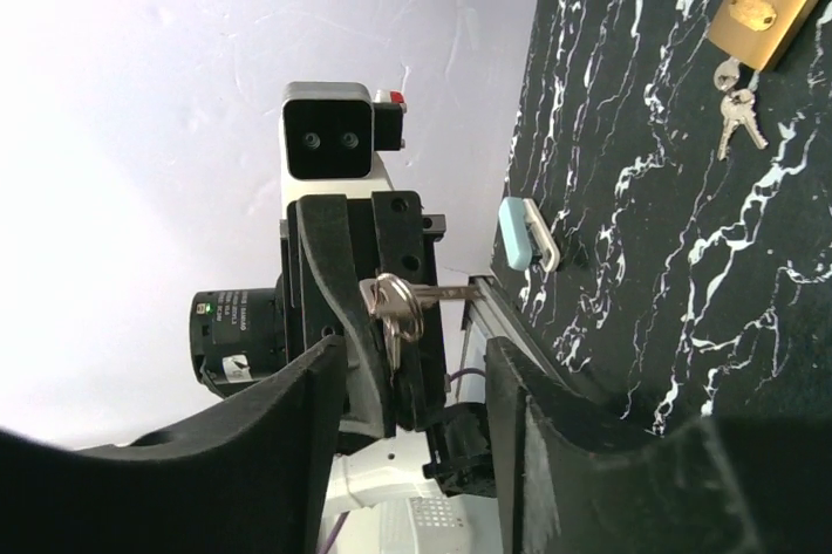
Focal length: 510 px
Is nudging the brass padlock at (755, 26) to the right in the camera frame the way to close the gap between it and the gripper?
no
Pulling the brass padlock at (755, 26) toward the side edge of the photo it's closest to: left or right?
right
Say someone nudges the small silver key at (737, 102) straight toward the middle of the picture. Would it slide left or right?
left
